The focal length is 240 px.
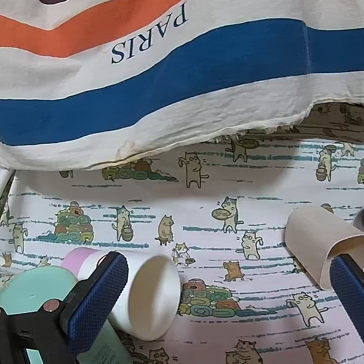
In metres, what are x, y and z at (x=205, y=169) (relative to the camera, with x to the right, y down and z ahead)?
(0.032, -0.017, 0.331)

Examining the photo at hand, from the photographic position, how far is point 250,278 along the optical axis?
262 millimetres

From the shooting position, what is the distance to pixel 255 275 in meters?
0.266

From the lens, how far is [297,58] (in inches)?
7.95

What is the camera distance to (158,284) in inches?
8.31

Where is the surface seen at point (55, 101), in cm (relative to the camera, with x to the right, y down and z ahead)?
(-17.7, -10.6, 28.2)

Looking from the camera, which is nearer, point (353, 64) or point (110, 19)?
point (353, 64)

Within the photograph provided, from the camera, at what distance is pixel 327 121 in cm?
41.9

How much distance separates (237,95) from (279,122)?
0.161ft

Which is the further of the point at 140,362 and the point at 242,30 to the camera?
the point at 242,30

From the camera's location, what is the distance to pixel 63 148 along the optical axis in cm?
27.3

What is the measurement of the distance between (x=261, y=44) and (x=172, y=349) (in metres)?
0.289

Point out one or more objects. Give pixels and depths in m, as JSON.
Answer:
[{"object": "mint cup", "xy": [32, 290], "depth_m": 0.128}, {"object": "cat-print cloth", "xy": [228, 334], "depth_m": 0.184}, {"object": "beige square cup", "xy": [326, 243], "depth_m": 0.208}]

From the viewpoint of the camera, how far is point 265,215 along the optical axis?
0.335 m

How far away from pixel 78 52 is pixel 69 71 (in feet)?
0.104

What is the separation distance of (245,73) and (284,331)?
0.805 ft

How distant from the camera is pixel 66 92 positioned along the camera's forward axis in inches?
11.29

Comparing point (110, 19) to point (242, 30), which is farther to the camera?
point (110, 19)
